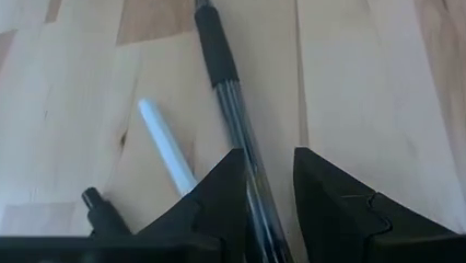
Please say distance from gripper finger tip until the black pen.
My estimate: 1.1 in.
